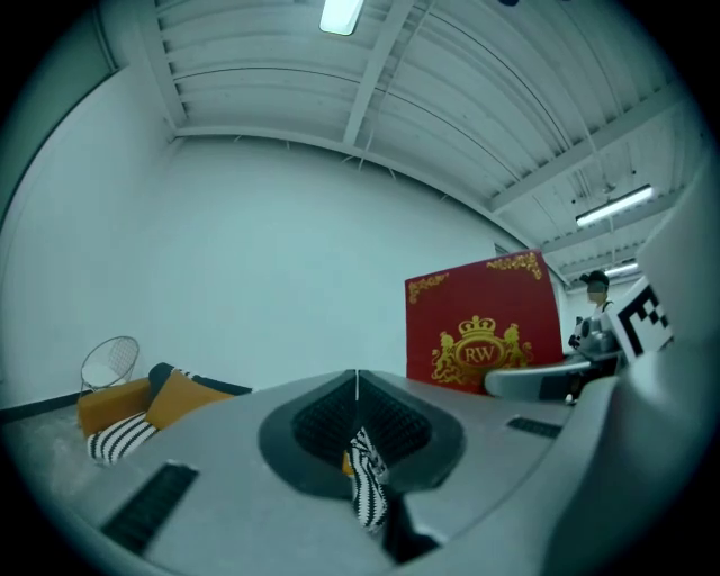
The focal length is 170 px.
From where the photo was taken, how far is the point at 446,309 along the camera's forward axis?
0.554 feet

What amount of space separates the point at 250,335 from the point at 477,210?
276.9 centimetres

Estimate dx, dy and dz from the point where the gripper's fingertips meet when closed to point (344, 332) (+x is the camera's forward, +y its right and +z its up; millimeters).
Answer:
(1041, -117, -249)

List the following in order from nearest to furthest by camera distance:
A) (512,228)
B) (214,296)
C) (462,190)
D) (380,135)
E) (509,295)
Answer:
1. (509,295)
2. (214,296)
3. (380,135)
4. (462,190)
5. (512,228)

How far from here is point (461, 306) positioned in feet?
0.522

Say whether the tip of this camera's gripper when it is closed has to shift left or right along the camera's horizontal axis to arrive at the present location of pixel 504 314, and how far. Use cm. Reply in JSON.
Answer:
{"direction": "right", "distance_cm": 12.7}

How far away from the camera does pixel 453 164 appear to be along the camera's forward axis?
1484mm

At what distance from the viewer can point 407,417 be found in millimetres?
64

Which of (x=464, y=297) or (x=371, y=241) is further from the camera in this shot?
(x=371, y=241)

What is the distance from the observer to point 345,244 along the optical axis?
4.225ft

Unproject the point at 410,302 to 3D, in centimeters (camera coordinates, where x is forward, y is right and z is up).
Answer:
(20.2, 6.0, -1.6)

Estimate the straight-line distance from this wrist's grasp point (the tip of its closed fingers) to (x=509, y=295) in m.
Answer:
0.142

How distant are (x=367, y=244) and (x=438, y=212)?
104.6 centimetres

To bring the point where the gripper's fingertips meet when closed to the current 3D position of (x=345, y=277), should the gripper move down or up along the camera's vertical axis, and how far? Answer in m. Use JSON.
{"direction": "up", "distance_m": 0.139}

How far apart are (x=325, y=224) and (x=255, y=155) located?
101.5cm

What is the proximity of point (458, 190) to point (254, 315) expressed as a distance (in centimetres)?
236.3

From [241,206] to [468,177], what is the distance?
2.357 metres

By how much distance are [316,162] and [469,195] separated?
180.8cm

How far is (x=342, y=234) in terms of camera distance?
129.7 centimetres

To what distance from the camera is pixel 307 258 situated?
1.174 meters

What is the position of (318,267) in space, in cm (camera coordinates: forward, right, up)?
(118.6, -29.8, 15.6)

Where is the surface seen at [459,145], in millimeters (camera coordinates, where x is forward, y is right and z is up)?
(1250, 987, 1434)

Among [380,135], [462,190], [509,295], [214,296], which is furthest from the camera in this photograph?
[462,190]

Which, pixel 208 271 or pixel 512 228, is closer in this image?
pixel 208 271

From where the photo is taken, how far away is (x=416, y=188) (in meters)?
1.704

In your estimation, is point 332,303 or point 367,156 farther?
point 367,156

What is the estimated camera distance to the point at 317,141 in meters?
1.243
